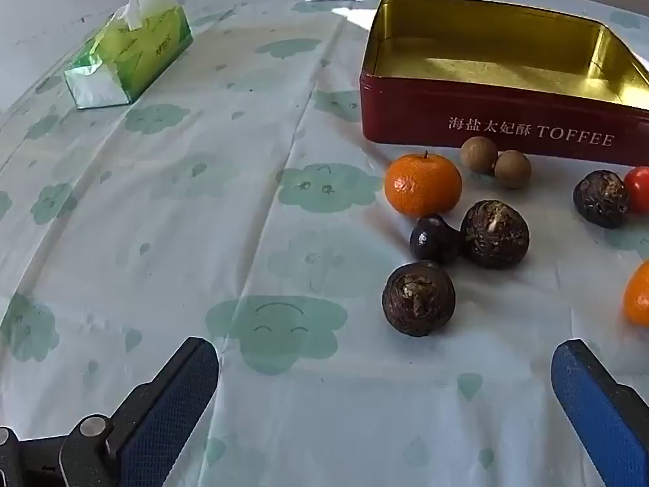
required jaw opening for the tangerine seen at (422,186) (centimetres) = 4.2
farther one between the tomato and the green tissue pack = green tissue pack
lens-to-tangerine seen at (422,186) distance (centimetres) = 20.5
